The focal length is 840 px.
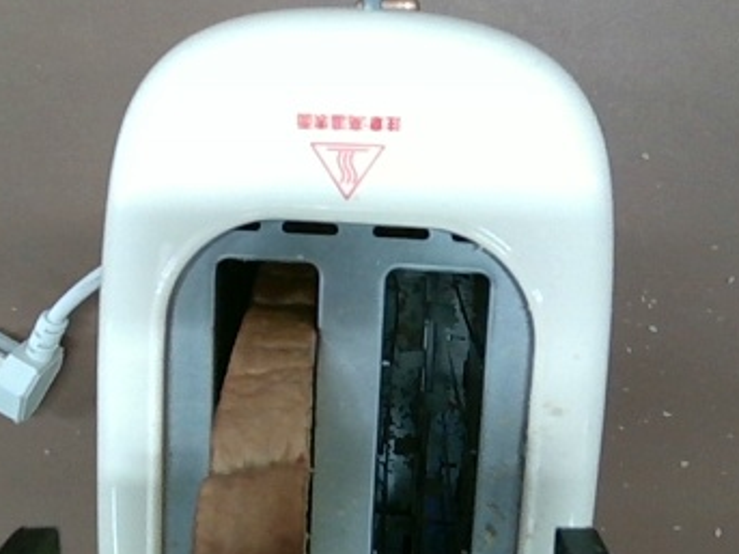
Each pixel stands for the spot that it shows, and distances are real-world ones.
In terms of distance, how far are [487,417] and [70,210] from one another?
23.0 centimetres

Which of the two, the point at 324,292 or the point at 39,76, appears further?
the point at 39,76

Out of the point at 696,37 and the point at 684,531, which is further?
the point at 684,531

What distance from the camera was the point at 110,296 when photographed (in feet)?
0.669

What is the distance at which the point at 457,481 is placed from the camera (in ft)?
0.735

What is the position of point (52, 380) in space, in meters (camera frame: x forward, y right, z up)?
(0.373, -0.141, -0.046)

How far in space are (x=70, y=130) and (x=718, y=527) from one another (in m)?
0.334

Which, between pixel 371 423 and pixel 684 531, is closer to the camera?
pixel 371 423

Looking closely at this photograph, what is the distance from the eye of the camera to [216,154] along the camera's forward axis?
0.632ft

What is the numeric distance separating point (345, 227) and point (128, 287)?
0.179 ft

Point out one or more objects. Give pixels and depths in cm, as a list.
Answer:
- slice (257,544): 14.3 cm
- small white plug (14,367): 34.9 cm

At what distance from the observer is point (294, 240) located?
0.660 feet

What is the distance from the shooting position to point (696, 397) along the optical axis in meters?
0.367

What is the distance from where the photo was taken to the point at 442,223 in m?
0.195

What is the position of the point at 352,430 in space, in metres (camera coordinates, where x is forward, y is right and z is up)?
(0.210, -0.004, -0.038)

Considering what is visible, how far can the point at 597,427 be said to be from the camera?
20.9 centimetres

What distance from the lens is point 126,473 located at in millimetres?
211

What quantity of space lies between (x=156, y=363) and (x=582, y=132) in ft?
0.381
